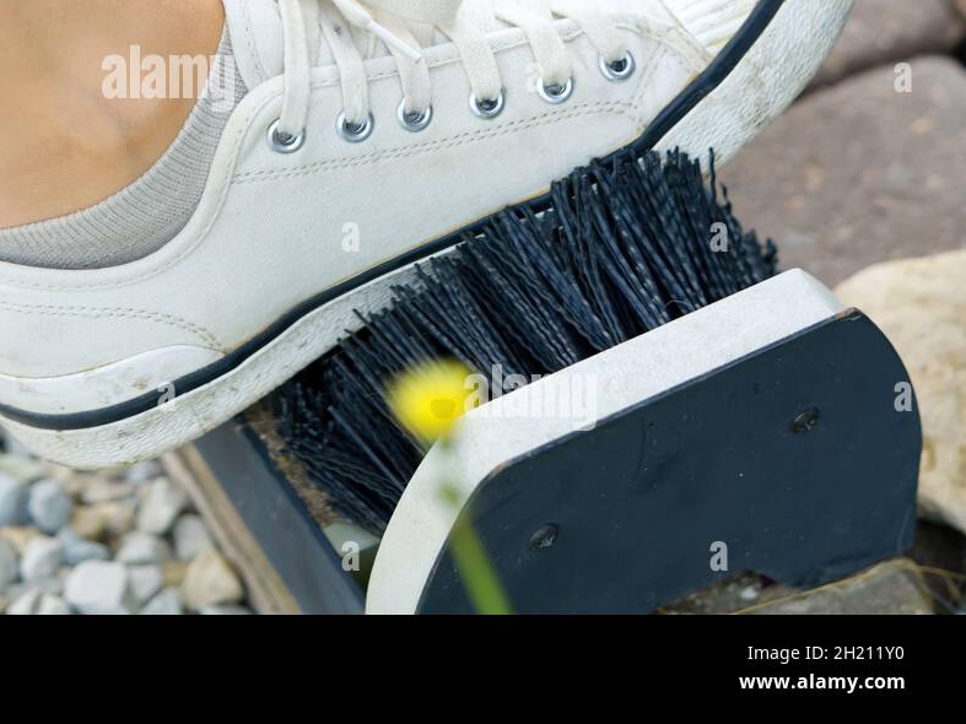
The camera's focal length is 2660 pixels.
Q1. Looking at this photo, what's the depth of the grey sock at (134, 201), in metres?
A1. 0.662 metres

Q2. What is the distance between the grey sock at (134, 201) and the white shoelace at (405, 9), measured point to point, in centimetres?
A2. 9.0 centimetres

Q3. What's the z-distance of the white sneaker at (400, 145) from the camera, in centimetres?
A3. 68.6 centimetres

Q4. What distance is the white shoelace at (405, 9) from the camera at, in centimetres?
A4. 68.9 centimetres

